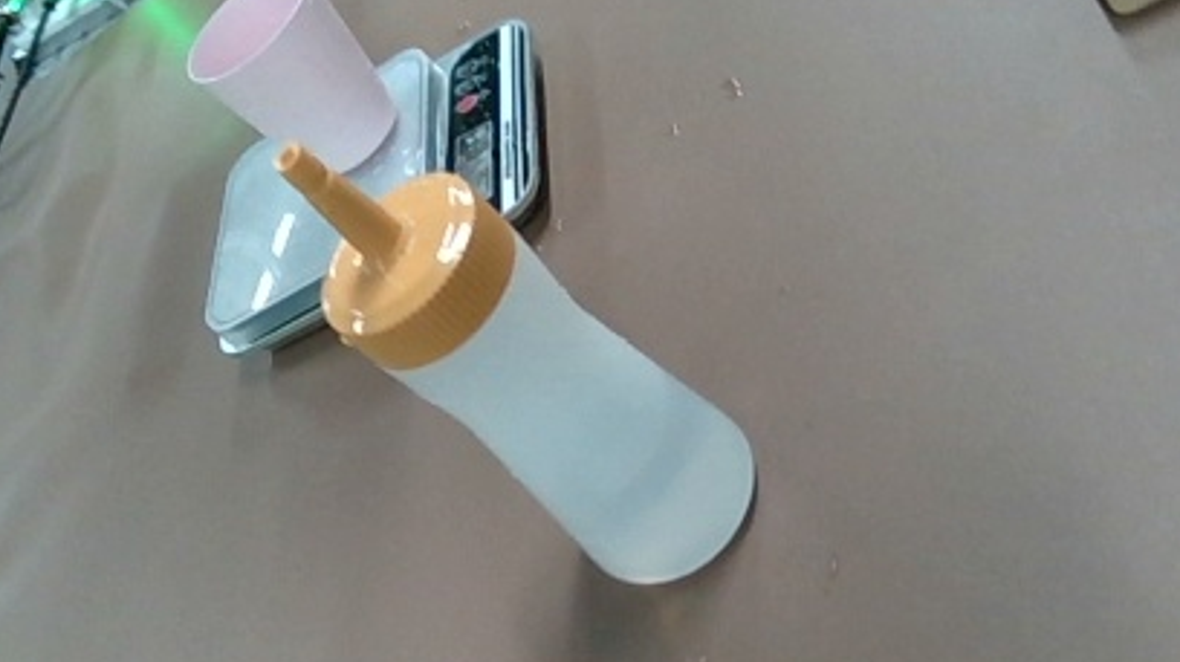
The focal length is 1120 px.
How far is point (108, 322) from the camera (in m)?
0.73
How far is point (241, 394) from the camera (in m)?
0.60
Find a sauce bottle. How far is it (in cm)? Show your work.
Pixel: (533, 391)
Endpoints: (445, 412), (560, 286)
Span in pixels = sqrt((560 - 445)**2 + (412 - 286)**2) = 171 px
Actual span ~ 4.8 cm
Depth = focal length * actual span / span in pixels = 1120 * 4.8 / 171 = 31.4 cm
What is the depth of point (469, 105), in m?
0.57
